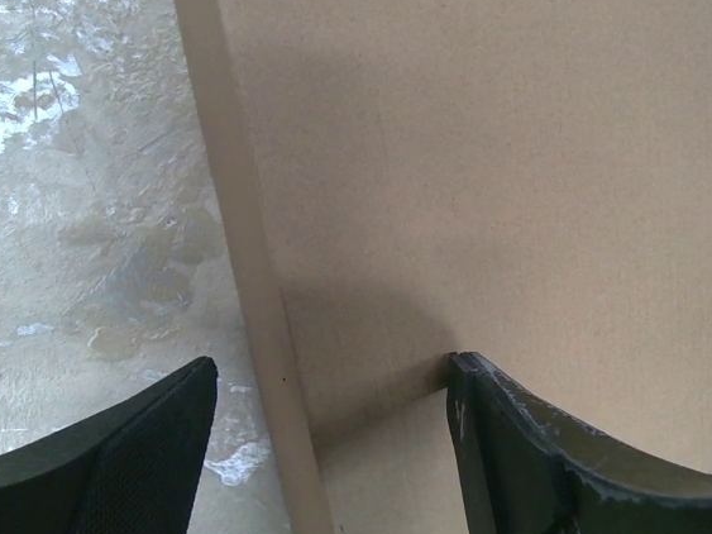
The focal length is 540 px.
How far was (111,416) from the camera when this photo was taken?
0.315 feet

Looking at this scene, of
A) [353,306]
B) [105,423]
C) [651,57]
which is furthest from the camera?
[651,57]

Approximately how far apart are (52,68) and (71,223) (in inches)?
1.76

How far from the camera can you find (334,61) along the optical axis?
0.127m

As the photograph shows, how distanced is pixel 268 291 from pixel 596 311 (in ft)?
0.335

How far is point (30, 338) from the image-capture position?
0.165 metres

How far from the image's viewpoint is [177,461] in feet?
0.362

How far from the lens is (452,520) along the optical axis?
0.518 ft

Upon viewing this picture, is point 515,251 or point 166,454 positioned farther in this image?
point 515,251

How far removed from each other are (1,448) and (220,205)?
100 mm

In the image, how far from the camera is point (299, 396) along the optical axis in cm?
13.6

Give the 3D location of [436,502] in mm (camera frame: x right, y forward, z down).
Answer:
(23, 155, 68)

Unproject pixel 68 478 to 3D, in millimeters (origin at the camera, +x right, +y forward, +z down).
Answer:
(-37, 69, 27)

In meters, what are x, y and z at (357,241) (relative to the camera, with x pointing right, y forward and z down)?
(0.000, 0.134, -0.006)

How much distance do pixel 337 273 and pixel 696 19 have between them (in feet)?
0.455

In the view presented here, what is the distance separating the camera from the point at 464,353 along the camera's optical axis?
144 millimetres

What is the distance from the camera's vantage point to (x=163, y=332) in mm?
180

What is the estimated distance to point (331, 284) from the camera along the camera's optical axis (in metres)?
0.133

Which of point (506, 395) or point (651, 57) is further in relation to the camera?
point (651, 57)

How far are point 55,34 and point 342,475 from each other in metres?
0.148

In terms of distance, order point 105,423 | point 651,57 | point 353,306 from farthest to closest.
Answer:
point 651,57
point 353,306
point 105,423

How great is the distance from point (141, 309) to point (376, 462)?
90 mm

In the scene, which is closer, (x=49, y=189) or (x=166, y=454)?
(x=166, y=454)
